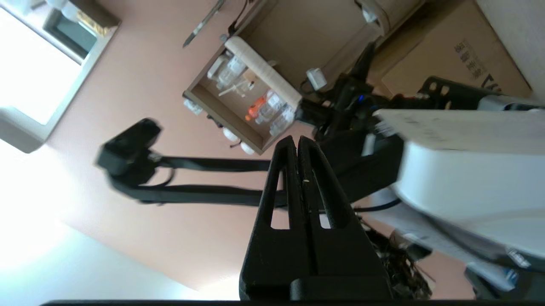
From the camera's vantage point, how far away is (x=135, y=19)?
130.0cm

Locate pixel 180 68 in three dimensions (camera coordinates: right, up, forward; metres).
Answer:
(-0.481, 0.434, 1.402)

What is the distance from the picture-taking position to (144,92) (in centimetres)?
146.1

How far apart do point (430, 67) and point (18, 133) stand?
2182 millimetres

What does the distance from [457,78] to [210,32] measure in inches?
43.68

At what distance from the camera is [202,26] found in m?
1.304

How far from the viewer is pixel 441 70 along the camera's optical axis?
110.0 centimetres

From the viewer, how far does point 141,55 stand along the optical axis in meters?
1.377

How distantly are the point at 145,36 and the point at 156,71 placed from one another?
0.560 ft

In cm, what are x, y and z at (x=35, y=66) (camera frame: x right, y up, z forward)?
(-123.0, 44.7, 140.2)

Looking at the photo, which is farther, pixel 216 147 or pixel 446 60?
pixel 216 147

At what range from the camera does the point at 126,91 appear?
146.2 cm

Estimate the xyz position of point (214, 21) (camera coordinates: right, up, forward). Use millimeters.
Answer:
(-280, 623, 1290)

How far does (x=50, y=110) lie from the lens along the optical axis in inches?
59.40

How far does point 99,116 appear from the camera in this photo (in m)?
1.531

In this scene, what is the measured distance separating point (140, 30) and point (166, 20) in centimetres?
14.5

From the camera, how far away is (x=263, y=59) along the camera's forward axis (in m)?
1.167

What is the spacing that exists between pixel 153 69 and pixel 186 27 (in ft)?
0.926

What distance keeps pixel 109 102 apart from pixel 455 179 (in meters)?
1.673

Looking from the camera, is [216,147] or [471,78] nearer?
[471,78]
